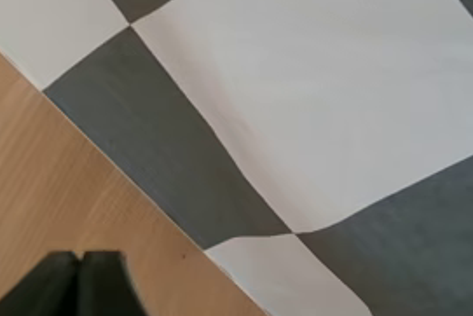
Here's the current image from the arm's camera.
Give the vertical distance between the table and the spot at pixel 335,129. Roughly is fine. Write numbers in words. fifteen centimetres
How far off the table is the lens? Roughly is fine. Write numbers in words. thirty centimetres
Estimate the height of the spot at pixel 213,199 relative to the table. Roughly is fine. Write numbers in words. four centimetres
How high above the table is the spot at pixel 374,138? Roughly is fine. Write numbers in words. sixteen centimetres
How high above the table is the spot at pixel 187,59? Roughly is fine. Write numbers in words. ten centimetres
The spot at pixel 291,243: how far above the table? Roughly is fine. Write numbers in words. seven centimetres
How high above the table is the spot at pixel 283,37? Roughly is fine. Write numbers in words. sixteen centimetres
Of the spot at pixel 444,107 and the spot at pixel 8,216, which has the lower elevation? the spot at pixel 8,216
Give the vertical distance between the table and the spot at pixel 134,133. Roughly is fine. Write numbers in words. three centimetres
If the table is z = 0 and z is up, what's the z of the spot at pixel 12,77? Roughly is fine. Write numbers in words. zero centimetres
